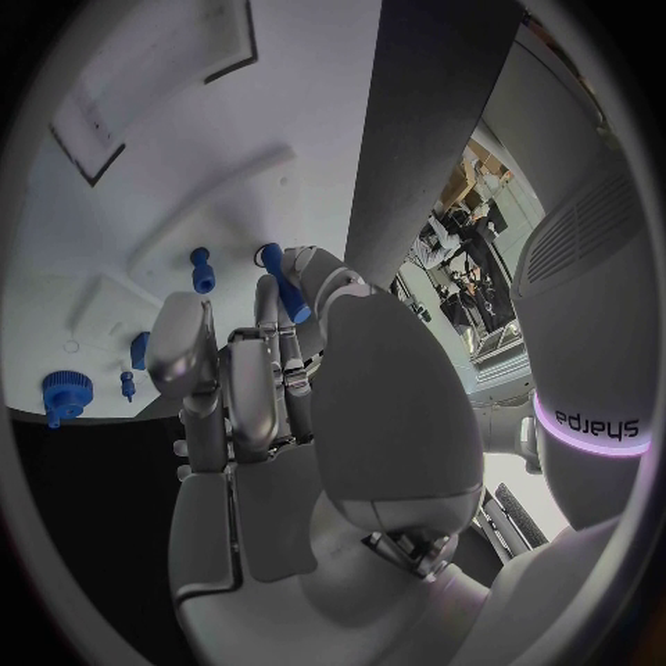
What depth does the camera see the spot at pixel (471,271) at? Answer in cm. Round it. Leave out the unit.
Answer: 208
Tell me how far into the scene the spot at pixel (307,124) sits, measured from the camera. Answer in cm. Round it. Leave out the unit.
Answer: 7
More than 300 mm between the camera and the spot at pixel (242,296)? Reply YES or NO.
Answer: NO
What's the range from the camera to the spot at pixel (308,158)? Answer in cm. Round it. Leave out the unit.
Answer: 9
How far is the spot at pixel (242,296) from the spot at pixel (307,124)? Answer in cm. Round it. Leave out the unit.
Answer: 12
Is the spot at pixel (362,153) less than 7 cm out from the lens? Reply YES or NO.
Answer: NO
